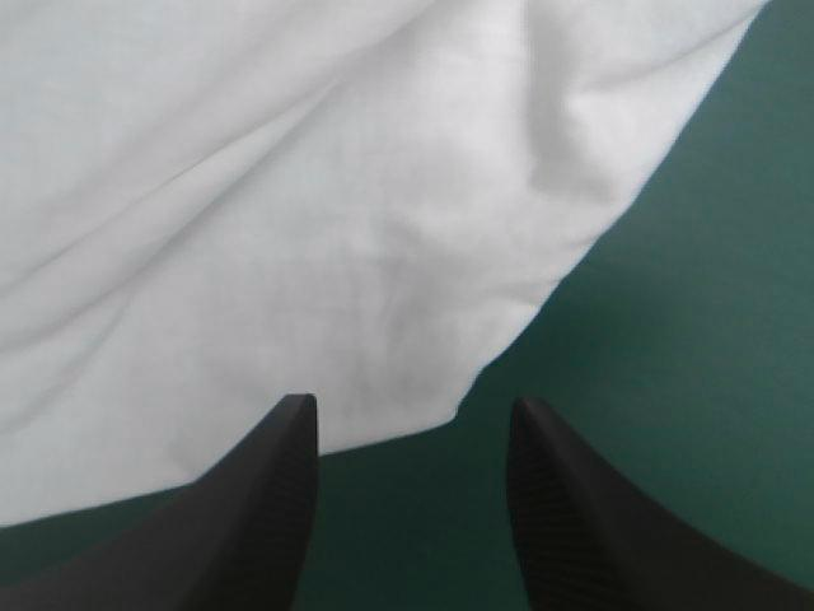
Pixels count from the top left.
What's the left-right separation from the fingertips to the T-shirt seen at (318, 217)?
1.0 inches left.
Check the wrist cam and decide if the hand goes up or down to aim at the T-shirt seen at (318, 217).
Up.
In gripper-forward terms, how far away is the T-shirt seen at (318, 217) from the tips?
2.2 inches.
